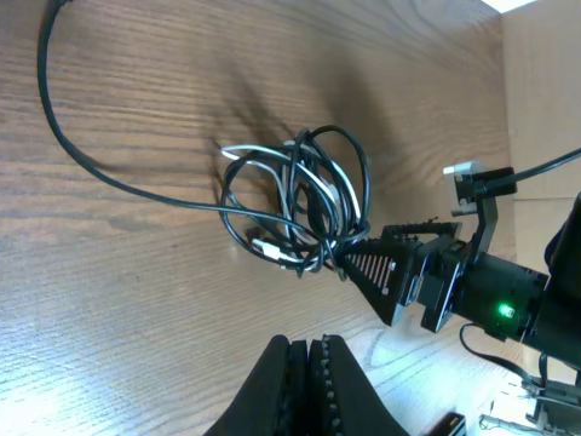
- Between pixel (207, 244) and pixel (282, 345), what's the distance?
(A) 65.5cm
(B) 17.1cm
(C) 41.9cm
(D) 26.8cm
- D
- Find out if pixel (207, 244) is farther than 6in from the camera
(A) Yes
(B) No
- A
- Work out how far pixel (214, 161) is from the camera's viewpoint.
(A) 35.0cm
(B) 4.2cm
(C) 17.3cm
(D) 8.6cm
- A
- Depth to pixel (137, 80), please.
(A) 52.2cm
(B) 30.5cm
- B
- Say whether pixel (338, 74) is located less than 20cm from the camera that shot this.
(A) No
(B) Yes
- A
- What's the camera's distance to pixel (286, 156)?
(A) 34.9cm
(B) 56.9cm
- A
